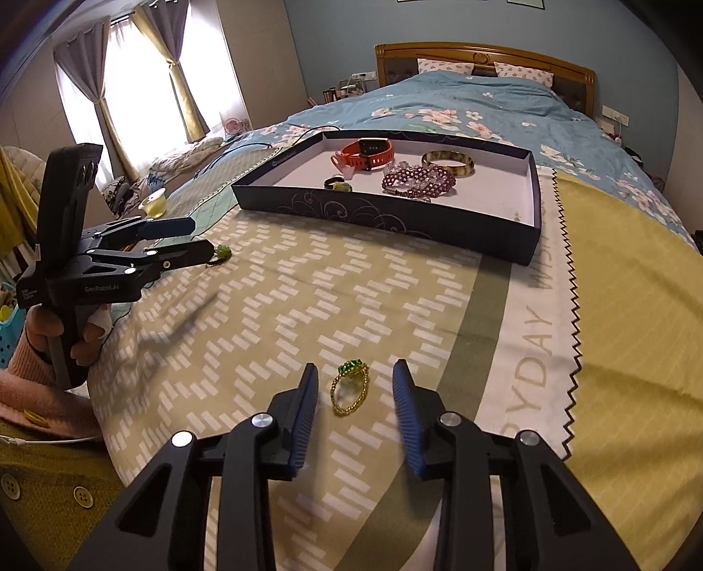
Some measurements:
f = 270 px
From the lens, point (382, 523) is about 8.3 centimeters away.
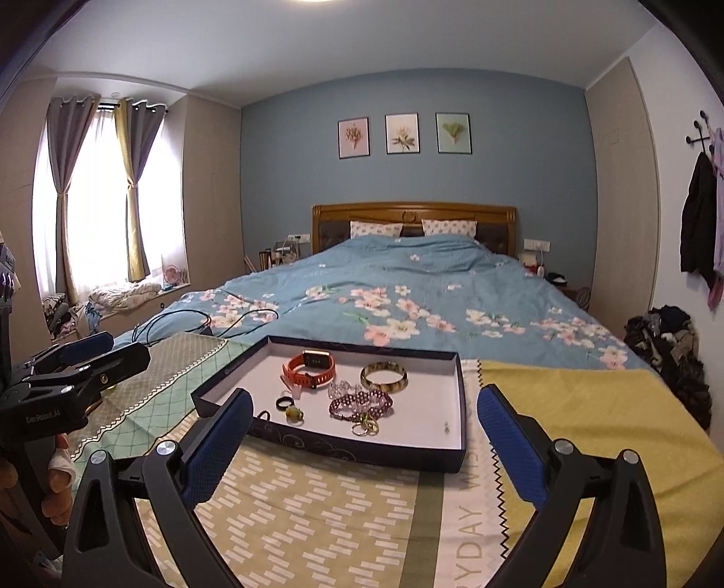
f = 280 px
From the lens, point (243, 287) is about 123.7 centimeters away.
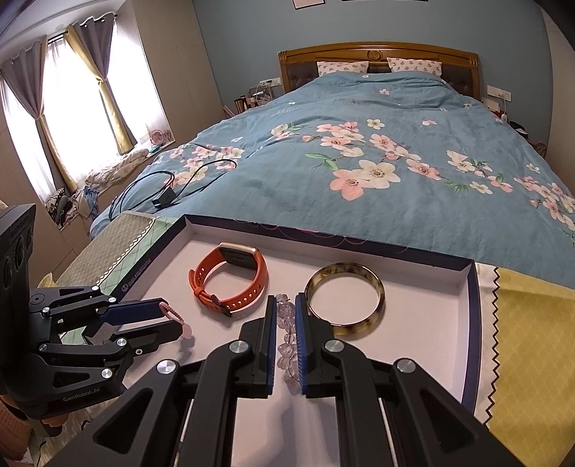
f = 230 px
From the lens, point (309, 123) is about 67.5 centimeters away.
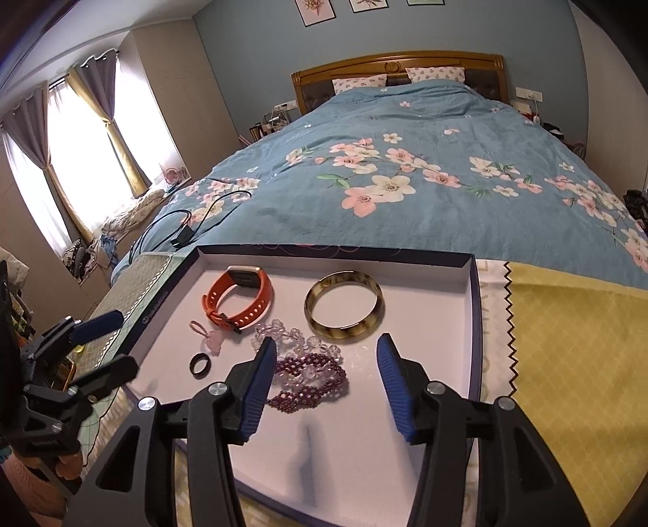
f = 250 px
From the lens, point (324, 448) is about 12.5 centimeters away.
